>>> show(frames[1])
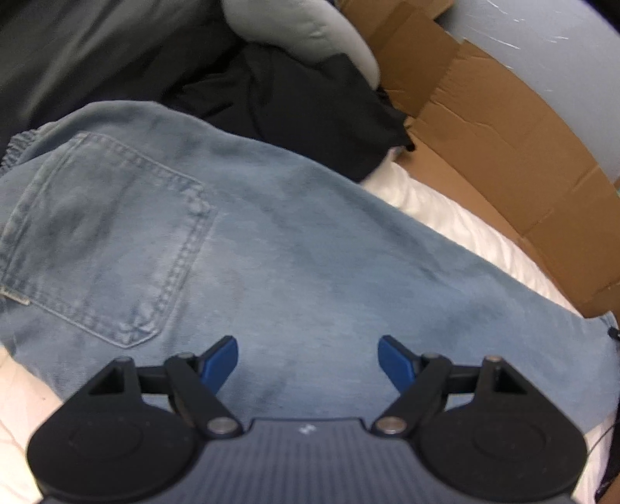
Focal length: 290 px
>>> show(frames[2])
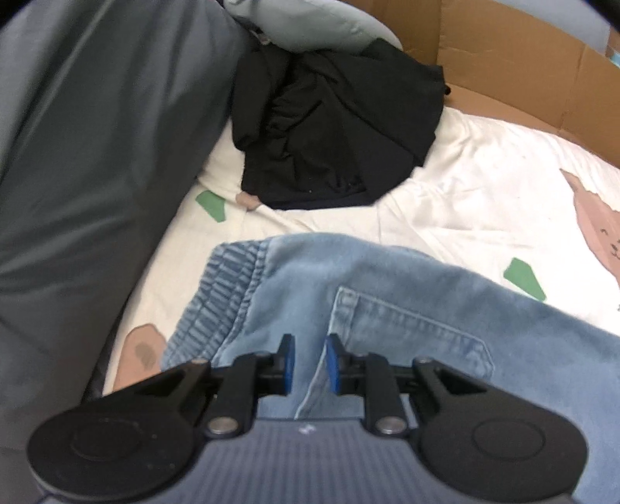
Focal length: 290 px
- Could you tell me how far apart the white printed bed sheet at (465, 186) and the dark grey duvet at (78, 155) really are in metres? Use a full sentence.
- The distance from the white printed bed sheet at (465, 186) to the dark grey duvet at (78, 155) is 0.397 m.
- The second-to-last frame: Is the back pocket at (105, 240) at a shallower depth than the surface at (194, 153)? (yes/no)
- Yes.
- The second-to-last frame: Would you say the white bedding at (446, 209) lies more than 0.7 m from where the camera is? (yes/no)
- No.
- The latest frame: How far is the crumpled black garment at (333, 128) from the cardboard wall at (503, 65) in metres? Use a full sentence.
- The Euclidean distance from the crumpled black garment at (333, 128) to the cardboard wall at (503, 65) measures 0.423 m.
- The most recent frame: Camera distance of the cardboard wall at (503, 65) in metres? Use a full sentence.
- Seen from the camera, the cardboard wall at (503, 65) lies at a depth of 0.348 m.
